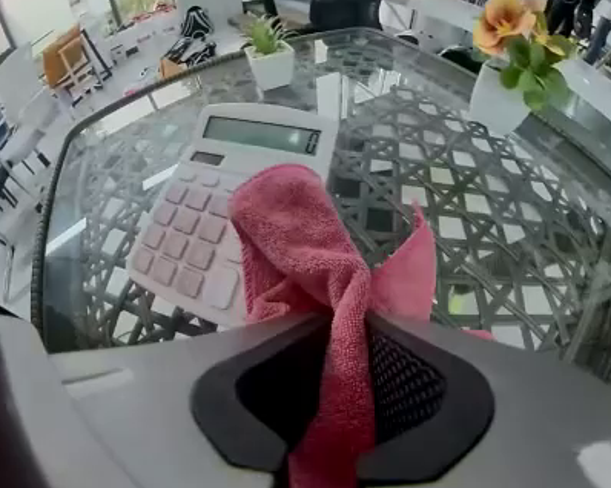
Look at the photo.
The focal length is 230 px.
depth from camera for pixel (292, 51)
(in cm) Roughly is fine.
Close to 21 centimeters.
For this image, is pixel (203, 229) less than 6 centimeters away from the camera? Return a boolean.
False
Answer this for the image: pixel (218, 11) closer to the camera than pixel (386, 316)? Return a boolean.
False
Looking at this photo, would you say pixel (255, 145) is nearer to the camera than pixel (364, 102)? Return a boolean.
True
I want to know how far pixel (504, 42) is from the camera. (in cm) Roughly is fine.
It's roughly 10 centimeters from the lens.
